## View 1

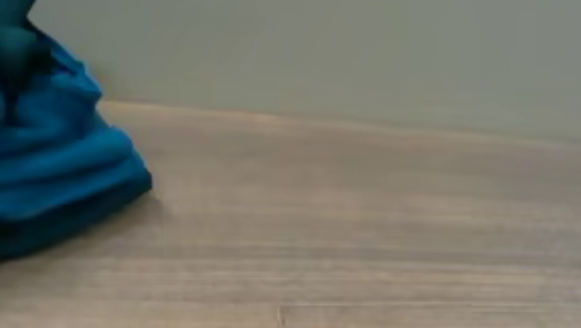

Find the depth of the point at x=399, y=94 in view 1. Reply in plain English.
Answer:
Somewhere near 64.3 cm.
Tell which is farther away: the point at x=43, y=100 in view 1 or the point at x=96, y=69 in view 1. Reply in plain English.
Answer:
The point at x=96, y=69 in view 1 is deeper.
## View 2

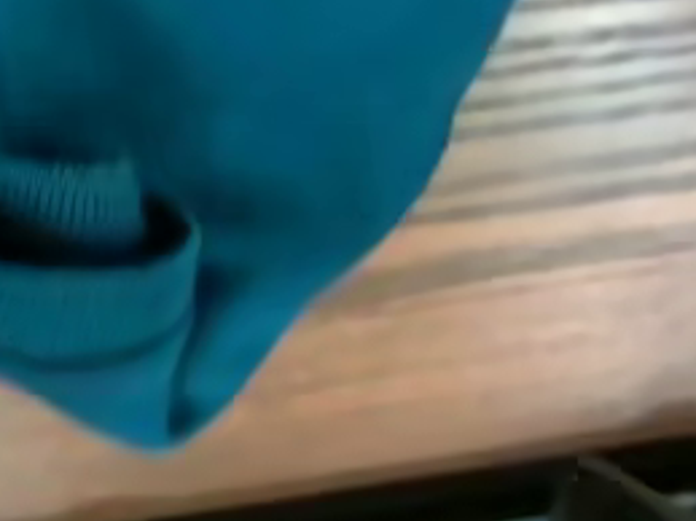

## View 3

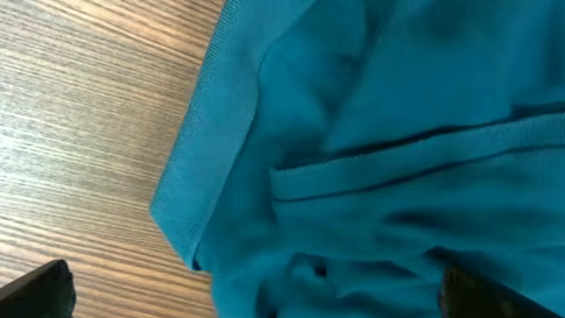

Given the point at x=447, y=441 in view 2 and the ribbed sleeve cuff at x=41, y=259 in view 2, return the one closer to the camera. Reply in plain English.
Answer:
The ribbed sleeve cuff at x=41, y=259 in view 2 is in front.
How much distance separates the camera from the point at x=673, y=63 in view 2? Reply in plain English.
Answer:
Looks like 18.8 cm.
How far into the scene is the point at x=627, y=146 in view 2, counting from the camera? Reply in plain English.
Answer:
It's roughly 20.1 cm from the lens.
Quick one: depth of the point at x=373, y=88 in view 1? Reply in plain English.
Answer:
Roughly 63.5 cm from the viewpoint.
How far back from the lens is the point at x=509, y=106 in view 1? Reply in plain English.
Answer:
Approximately 66.5 cm.
